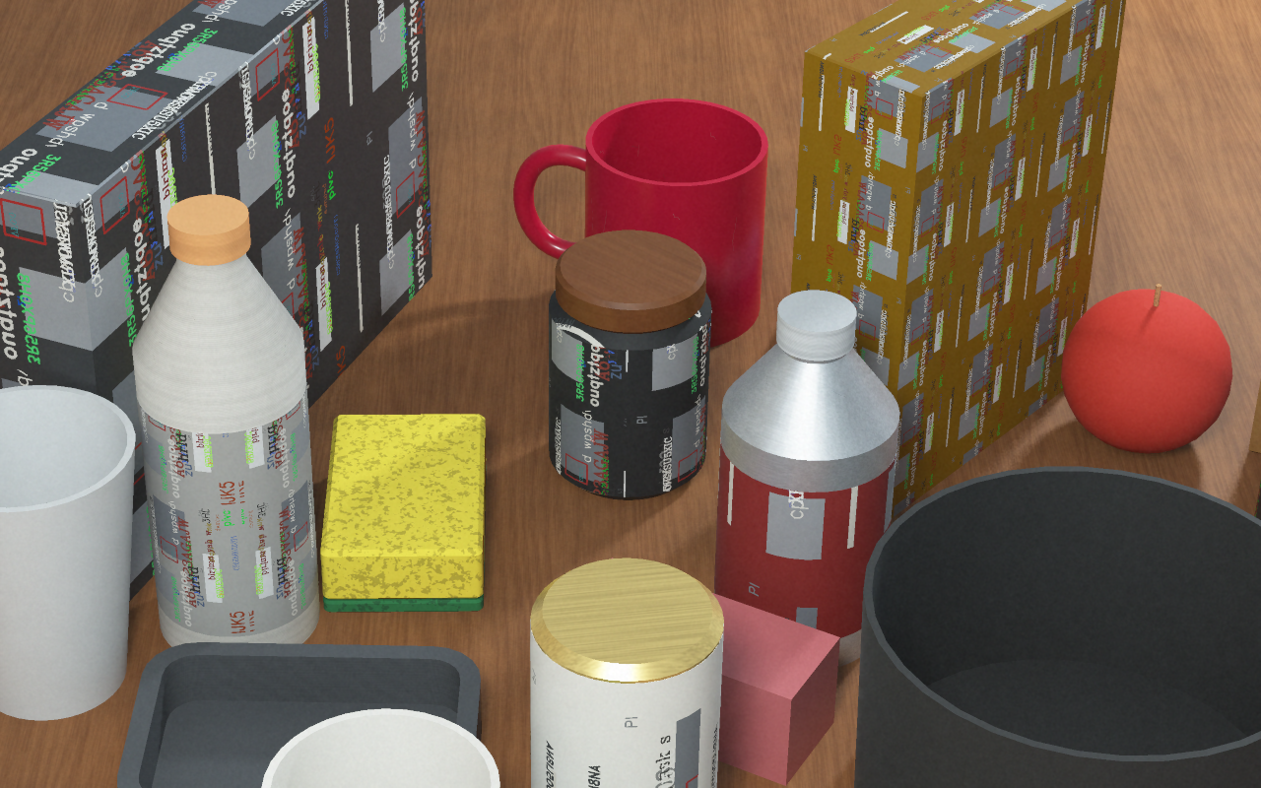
Give me the depth of the sponge at (405, 514). Report lengths in centimetres. -> 113
Give me the range from the camera to the bottle at (806, 473). Report lengths in centimetres. -> 104
Where along the depth axis is the mug at (669, 208), counting from the camera? Report lengths in centimetres. -> 125
What depth would a depth sensor at the camera report for the surface at (533, 250)? Report lengths in centimetres. -> 136
What's the depth to the surface at (933, 135)? Report lengths in centimetres. -> 108
Depth order question: does the surface at (875, 712) come after the surface at (431, 269) going away from the camera? (Y/N) -> N
